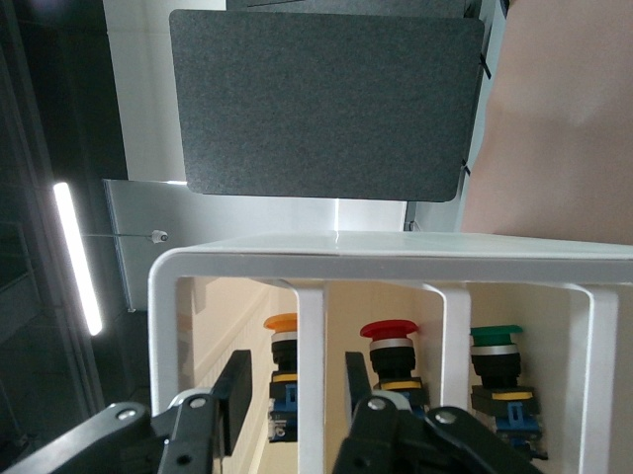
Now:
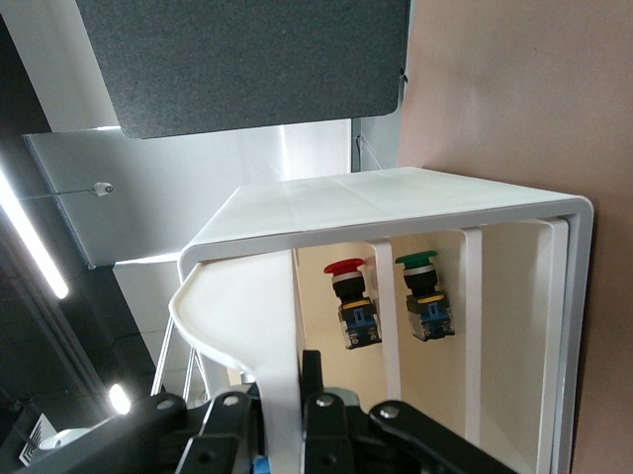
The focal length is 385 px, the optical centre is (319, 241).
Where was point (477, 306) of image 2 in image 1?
[598, 420]
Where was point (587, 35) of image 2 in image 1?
out of view
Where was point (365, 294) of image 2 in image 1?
[414, 373]
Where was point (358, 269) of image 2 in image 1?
[408, 336]
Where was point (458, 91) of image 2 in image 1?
[549, 145]
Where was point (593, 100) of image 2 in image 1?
out of view
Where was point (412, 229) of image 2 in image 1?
[506, 275]
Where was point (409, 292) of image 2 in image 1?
[478, 381]
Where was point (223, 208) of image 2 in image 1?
[248, 236]
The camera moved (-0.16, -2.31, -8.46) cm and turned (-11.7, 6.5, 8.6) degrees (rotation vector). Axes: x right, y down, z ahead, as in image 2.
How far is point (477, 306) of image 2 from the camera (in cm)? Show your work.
Match in image 1: (598, 420)
Lens distortion: small
Without the rotation = (598, 420) rotated by (11.7, -6.5, -8.6) degrees = (538, 289)
Disparity in x = 538 - 477 = 61 px
Pixels from centre = 538 - 319 = 219 px
Depth = (focal length * move right - pixels from centre * move ahead) / disparity = (385 * (-0.16) - 219 * (-8.46)) / 61 = (-61.6 - (-1852.74)) / 61 = 1791.14 / 61 = 29.4 cm
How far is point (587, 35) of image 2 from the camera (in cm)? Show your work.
Match in image 1: out of view, so can't triangulate
Estimated depth ≈ 26.6 cm
